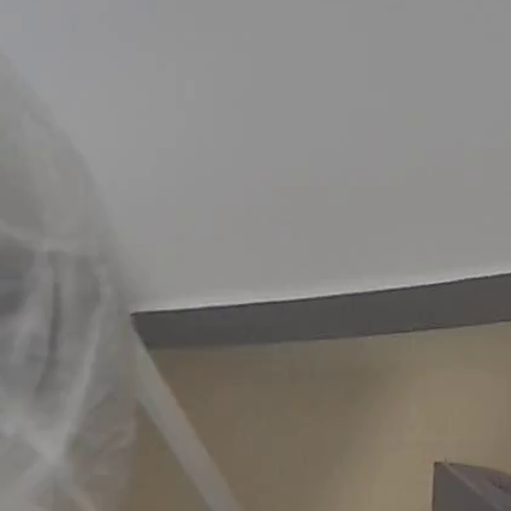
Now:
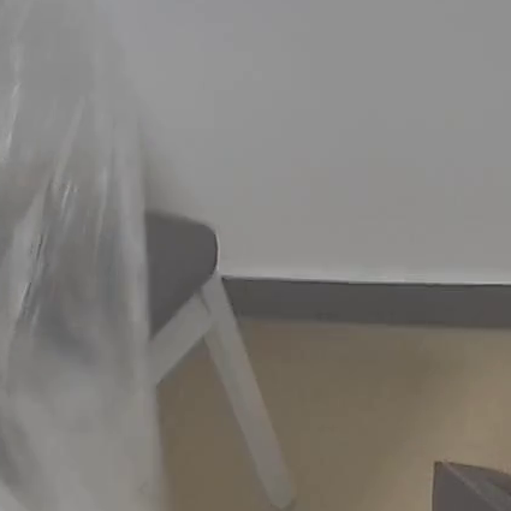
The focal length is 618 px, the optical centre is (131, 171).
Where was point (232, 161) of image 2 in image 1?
[148, 195]
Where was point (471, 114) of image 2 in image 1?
[364, 123]
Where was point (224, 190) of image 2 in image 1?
[148, 221]
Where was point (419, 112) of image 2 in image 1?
[313, 127]
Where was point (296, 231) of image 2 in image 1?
[219, 255]
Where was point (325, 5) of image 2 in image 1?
[210, 36]
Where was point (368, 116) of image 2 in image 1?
[267, 136]
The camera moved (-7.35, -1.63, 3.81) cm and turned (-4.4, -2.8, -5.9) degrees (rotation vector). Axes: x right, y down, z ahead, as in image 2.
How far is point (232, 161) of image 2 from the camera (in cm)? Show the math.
In image 1: (148, 195)
Lens distortion: small
With the camera's turn undone = (148, 195) rotated by (4.4, 2.8, 5.9) degrees = (178, 151)
Shift in x = 178 - 232 = -54 px
Pixels from centre = 178 - 131 = 47 px
Depth = (focal length * move right - pixels from centre * move ahead) / shift = (618 * (-7.35) - 47 * 3.81) / (-54) = (-4542.3 - 179.07) / (-54) = -4721.37 / (-54) = 87.4 cm
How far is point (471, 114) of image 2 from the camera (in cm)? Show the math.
In image 1: (364, 123)
Lens distortion: too large to triangulate
Estimated depth: about 67.9 cm
